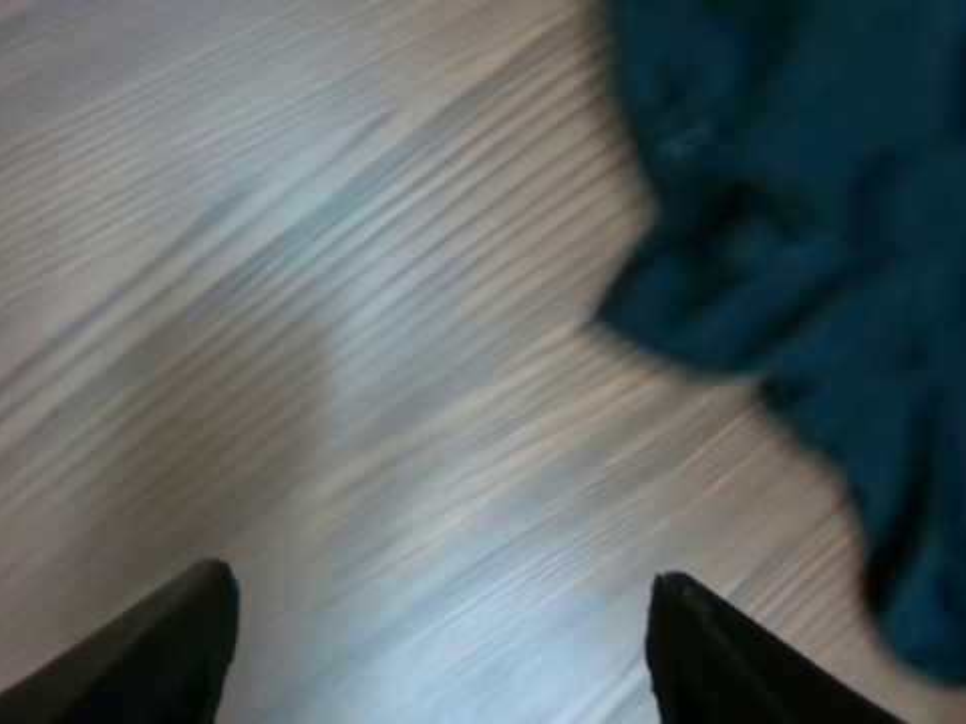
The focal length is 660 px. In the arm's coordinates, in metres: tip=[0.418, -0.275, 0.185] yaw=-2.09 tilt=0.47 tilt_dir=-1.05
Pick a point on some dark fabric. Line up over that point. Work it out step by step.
Dark fabric: at (854, 270)
Going straight down, the gripper lands at: (333, 416)
Gap right in the picture ~ 0.266 m
Gap up in the picture ~ 0.071 m
Picture right, in the arm's axes = (cos(yaw), sin(yaw)) = (cos(-2.09), sin(-2.09)) = (-0.496, -0.868)
Picture up, in the arm's axes = (-sin(yaw), cos(yaw)) = (0.868, -0.496)
Move = gap right * picture right + gap up * picture up = 0.266 * (-0.496, -0.868) + 0.071 * (0.868, -0.496) = (-0.070, -0.266) m
New position = tip + move = (0.418, -0.275) + (-0.070, -0.266) = (0.348, -0.541) m
Distance to move = sqrt((-0.070)**2 + (-0.266)**2) = 0.275 m
Already lined up (within 0.02 m)? 0.275 >= 0.02, so no
